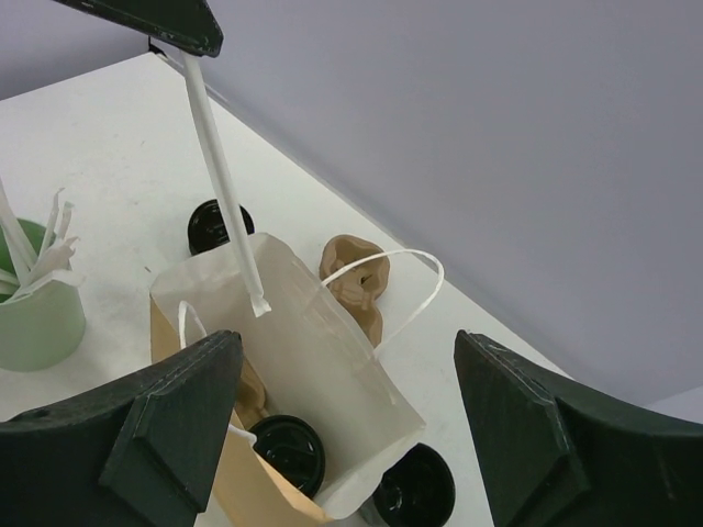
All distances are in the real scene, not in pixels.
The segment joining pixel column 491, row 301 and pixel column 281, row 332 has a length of 0.49 metres.
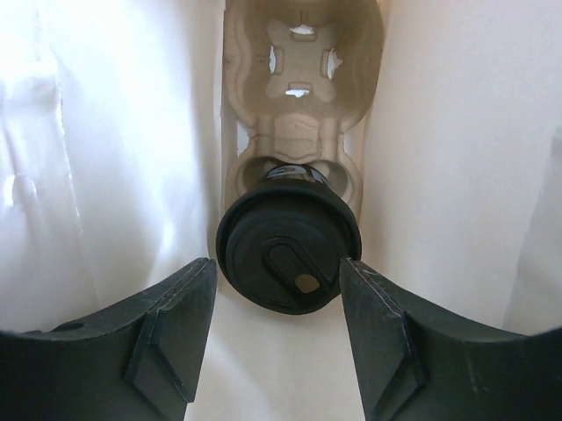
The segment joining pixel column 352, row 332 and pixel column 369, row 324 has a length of 0.03 metres.
